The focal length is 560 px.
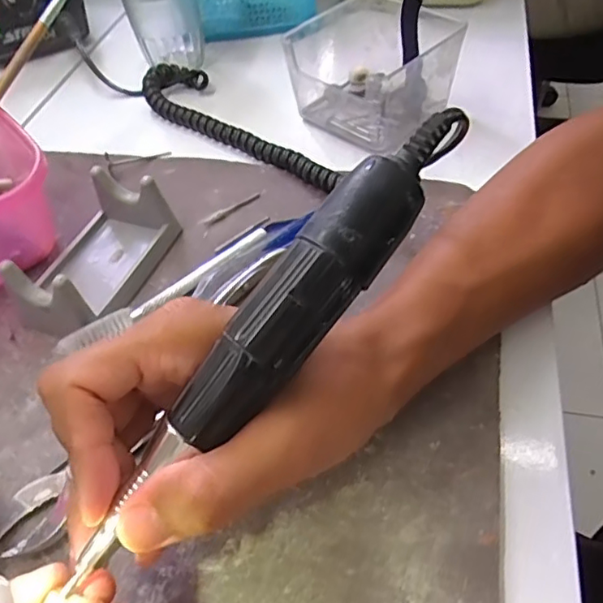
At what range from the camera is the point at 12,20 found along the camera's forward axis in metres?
0.505

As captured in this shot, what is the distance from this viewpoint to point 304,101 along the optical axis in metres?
0.421

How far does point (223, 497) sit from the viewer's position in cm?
15.8

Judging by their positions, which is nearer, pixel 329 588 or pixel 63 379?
pixel 63 379

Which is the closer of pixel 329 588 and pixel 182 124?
pixel 329 588

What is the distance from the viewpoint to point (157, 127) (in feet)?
1.467

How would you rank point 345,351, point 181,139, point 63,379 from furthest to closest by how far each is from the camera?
point 181,139 → point 345,351 → point 63,379

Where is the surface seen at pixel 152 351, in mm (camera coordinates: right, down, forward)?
(-47, 16, 179)

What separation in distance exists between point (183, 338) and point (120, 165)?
0.261 metres

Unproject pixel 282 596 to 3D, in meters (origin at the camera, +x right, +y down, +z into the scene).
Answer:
(-0.007, 0.113, 0.214)

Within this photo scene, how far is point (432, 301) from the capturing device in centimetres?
23.6

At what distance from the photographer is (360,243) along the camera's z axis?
17.0 centimetres

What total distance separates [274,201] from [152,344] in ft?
0.681

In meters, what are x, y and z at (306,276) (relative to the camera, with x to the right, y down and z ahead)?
(0.001, -0.008, 0.169)

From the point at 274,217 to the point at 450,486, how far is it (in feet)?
0.646

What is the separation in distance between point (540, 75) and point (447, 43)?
934 mm

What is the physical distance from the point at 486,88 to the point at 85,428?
390mm

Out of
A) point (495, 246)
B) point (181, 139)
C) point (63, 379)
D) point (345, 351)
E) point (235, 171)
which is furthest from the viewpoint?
point (181, 139)

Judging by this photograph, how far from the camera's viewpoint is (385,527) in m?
0.229

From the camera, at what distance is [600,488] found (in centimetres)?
100.8

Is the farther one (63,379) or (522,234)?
(522,234)

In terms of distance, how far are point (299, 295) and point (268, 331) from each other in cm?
1.4

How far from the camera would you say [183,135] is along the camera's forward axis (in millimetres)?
436
